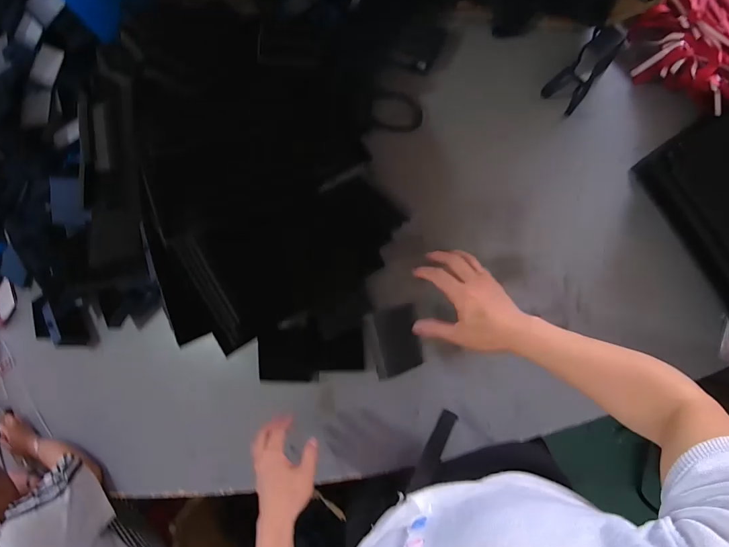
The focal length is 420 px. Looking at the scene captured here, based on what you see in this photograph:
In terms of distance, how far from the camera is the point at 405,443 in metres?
0.573

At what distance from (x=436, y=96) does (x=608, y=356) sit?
49.2 cm

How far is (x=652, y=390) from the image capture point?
30.6 cm

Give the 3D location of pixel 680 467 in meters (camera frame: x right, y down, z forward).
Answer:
(0.222, 0.141, 0.211)

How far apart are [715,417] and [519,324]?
232mm

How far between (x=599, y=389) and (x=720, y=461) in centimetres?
16.9

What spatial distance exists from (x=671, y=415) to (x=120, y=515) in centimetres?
116.2

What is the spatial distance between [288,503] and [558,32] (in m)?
0.833

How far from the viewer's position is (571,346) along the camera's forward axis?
15.18 inches

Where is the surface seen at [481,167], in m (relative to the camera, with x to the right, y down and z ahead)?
(0.180, -0.168, 0.624)

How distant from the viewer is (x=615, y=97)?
0.586 m

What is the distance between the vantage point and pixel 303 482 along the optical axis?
0.427 m

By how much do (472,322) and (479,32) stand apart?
20.84 inches

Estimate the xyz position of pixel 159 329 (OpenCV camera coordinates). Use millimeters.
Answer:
(-365, 91, 667)

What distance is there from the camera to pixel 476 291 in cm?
45.7

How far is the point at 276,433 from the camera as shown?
47.7cm

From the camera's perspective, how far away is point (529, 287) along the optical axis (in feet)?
1.893

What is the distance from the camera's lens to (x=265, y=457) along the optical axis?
0.445 meters
